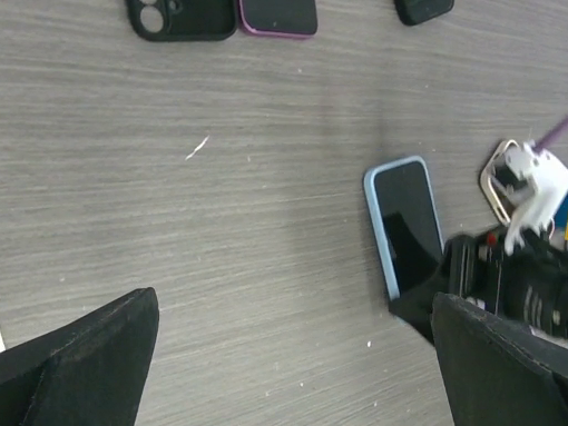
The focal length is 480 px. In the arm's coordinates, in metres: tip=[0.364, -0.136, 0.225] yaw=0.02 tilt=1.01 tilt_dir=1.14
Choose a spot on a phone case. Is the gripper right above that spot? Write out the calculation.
Phone case: pixel (195, 3)
Where the gripper would land: (117, 266)
Gap right in the picture ≈ 0.049 m
Gap up in the picture ≈ 0.184 m
Picture right, in the arm's axes = (cos(yaw), sin(yaw)) = (cos(0.02), sin(0.02)) = (1.000, 0.020)
Picture up, in the arm's axes = (-sin(yaw), cos(yaw)) = (-0.020, 1.000)
Move = gap right × picture right + gap up × picture up = 0.049 × (1.000, 0.020) + 0.184 × (-0.020, 1.000) = (0.045, 0.185) m
New position = tip + move = (0.364, -0.136) + (0.045, 0.185) = (0.409, 0.049) m
Distance to move = √(0.045² + 0.185²) = 0.190 m
Lined up (within 0.02 m)? 0.190 ≥ 0.02, so no
